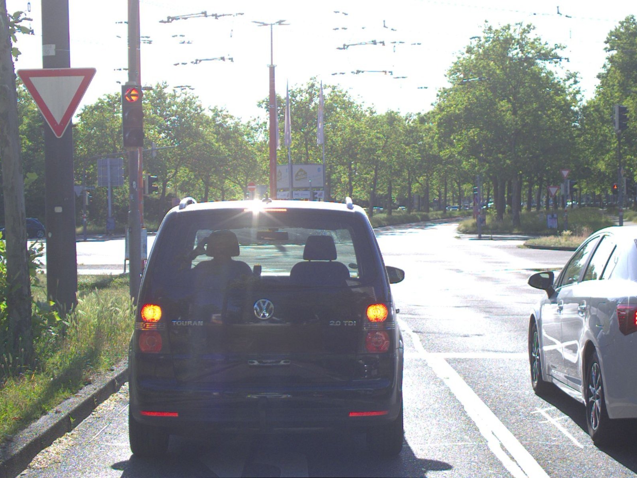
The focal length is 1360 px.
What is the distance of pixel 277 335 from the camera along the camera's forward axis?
8028mm

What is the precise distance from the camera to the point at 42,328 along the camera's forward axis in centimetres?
1266

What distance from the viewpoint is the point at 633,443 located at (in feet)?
29.0

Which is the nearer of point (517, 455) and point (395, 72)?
point (517, 455)

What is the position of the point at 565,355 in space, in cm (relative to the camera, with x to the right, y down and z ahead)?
(191, 90, 1056)

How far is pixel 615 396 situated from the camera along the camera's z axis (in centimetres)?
868

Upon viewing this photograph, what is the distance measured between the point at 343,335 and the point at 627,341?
6.19 ft

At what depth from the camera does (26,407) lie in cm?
964

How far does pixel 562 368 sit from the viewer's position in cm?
1121

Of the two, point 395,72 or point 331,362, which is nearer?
point 331,362

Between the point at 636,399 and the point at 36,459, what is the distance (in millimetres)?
3692

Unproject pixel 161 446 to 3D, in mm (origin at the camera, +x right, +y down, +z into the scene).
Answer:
(-970, 1273, 8430)

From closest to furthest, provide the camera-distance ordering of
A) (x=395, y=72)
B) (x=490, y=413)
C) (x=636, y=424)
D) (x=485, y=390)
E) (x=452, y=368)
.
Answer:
(x=636, y=424) < (x=490, y=413) < (x=485, y=390) < (x=452, y=368) < (x=395, y=72)

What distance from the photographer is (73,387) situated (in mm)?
10968

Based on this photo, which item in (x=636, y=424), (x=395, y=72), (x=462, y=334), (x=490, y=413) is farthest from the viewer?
(x=395, y=72)

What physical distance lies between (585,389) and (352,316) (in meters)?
2.66

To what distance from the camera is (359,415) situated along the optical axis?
7994mm

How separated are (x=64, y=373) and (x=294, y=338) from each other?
4474 millimetres

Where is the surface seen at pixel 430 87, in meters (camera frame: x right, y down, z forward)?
(3.35, -4.49, 40.69)

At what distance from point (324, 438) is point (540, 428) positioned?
232 cm

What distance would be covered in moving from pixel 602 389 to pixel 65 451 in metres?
3.67

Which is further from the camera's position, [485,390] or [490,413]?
[485,390]

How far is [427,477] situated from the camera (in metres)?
8.10
